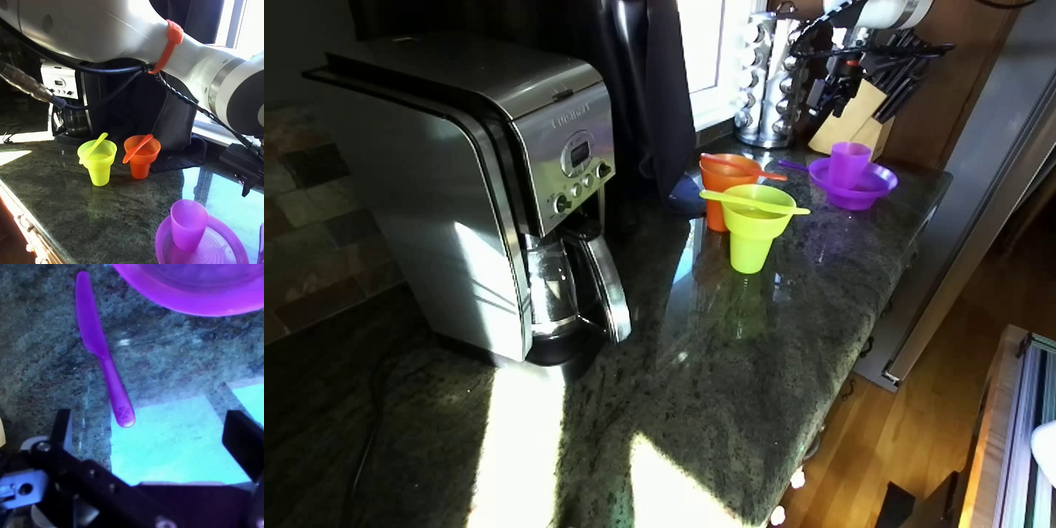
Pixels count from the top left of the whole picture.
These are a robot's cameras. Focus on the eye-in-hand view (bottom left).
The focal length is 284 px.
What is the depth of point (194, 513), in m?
0.083
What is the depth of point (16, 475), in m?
0.109
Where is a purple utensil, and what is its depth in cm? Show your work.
Position in the image: (106, 354)
Opposite edges: (76, 277), (125, 427)
Apparent size = √((125 − 76)² + (427 − 277)²) = 158 px
Physical size ≈ 16.8 cm
Distance = focal length × physical size ÷ apparent size = 284 × 16.8 ÷ 158 = 30.2 cm
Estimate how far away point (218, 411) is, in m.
0.320
